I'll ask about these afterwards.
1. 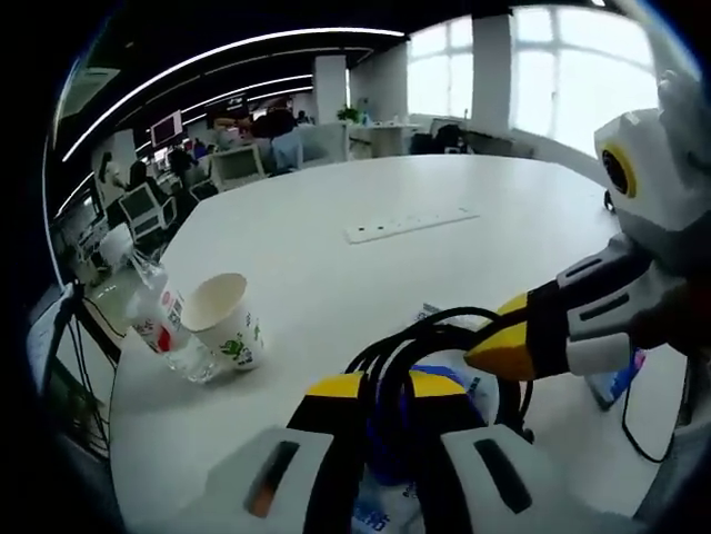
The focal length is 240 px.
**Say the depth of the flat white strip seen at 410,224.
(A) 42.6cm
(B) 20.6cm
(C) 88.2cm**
(A)

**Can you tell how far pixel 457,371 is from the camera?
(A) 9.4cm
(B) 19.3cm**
(B)

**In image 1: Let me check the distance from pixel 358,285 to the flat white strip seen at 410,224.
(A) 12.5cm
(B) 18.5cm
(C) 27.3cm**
(B)

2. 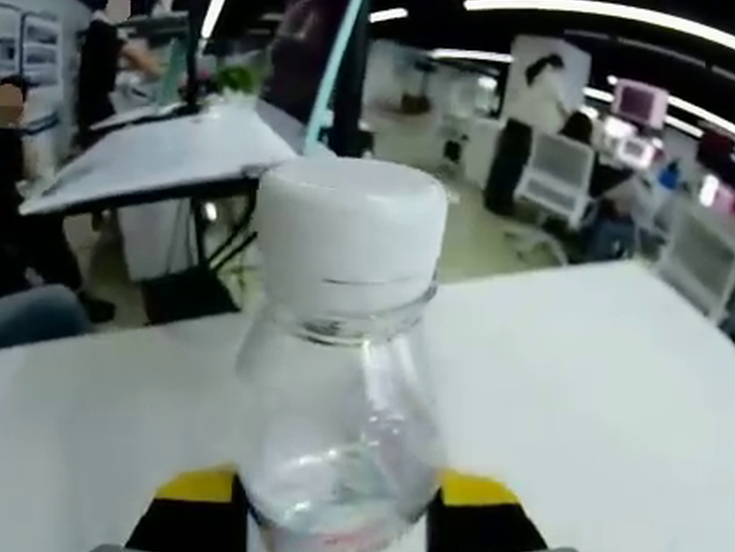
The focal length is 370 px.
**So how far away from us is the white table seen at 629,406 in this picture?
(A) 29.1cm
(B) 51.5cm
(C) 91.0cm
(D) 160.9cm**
(A)

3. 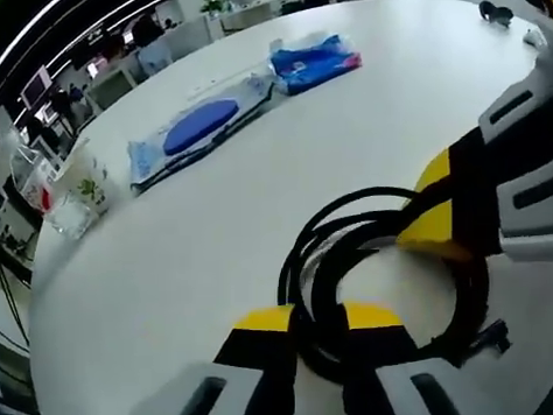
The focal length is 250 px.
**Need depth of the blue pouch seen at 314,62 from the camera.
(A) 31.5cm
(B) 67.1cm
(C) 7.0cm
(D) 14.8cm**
(A)

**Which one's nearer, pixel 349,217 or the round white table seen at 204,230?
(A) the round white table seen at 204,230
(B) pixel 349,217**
(B)

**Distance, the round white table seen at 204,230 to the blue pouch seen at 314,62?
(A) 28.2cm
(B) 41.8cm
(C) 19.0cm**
(A)

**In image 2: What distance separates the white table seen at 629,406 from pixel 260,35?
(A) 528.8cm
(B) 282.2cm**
(A)

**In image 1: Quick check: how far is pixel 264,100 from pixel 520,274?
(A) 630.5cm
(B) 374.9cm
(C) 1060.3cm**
(A)

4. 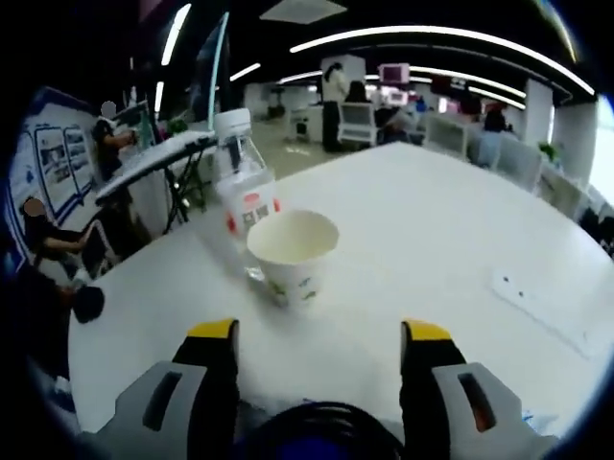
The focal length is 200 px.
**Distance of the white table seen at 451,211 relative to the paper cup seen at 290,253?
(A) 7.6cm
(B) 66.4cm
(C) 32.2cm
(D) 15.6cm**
(C)

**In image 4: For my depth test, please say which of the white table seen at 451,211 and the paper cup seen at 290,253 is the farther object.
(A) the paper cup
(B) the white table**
(B)

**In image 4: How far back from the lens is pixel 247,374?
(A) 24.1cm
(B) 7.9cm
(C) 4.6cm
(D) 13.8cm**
(D)

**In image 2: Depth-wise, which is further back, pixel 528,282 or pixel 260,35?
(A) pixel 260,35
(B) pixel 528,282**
(A)

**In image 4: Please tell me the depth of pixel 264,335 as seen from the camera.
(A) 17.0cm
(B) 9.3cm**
(A)

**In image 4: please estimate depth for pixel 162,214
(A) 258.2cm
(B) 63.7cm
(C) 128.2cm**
(C)

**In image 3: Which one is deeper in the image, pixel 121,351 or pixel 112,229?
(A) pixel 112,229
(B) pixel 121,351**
(A)

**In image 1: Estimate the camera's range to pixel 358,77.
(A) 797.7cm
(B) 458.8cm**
(B)

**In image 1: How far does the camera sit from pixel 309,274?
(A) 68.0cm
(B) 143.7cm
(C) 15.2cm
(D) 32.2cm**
(D)

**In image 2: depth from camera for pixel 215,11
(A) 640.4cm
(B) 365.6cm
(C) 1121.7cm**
(B)

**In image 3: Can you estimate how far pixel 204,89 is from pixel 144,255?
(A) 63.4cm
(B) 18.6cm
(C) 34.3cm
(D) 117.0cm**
(C)

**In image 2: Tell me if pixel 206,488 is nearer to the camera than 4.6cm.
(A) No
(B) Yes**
(A)

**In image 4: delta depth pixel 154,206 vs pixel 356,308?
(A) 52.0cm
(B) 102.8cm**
(B)

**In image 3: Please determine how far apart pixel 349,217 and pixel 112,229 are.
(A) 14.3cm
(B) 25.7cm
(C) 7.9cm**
(B)

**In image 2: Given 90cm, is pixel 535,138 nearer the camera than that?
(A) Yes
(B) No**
(B)

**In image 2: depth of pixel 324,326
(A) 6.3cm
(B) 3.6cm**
(A)

